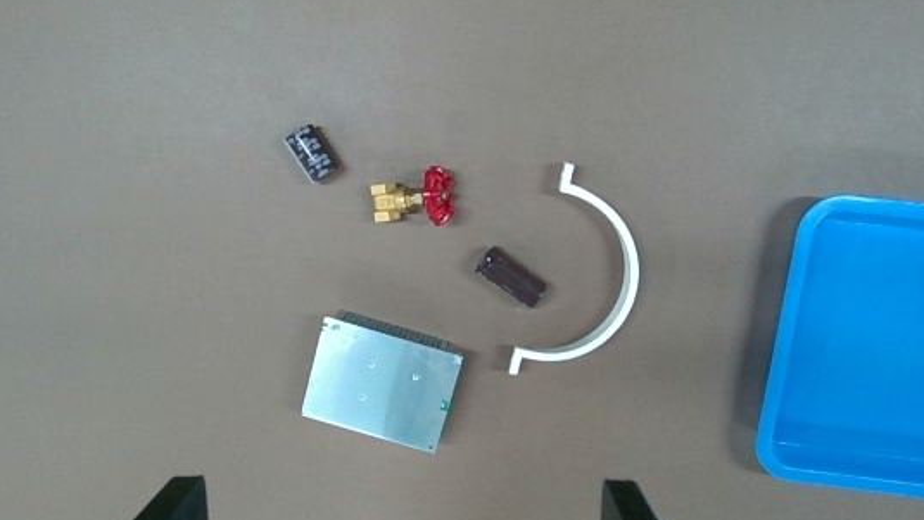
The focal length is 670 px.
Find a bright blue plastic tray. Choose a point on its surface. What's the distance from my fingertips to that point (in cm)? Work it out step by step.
Where the fingertips would meet: at (404, 516), depth ≈ 16.4 cm
Bright blue plastic tray: at (879, 386), depth ≈ 61.7 cm
Forward = object depth - fingertip depth = 61.7 - 16.4 = 45.3 cm
Right of the fingertips ≈ 41.4 cm
Down from the fingertips ≈ 5.2 cm
Straight-line distance = √(forward² + right² + down²) = √(45.3² + 41.4² + 5.2²) = 61.6 cm
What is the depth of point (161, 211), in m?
0.633
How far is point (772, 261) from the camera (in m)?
0.608
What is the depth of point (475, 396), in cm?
64.5
